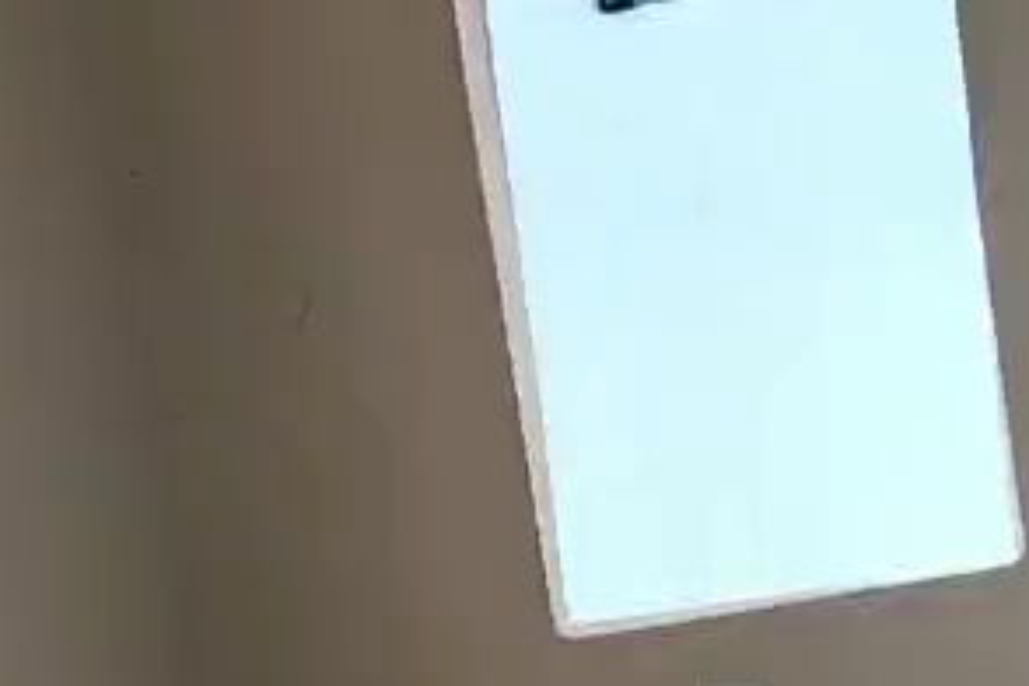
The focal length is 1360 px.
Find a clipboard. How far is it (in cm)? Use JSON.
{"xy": [719, 110], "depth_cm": 61.8}
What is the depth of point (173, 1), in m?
0.618
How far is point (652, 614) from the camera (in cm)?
62.8
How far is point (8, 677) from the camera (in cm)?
62.9
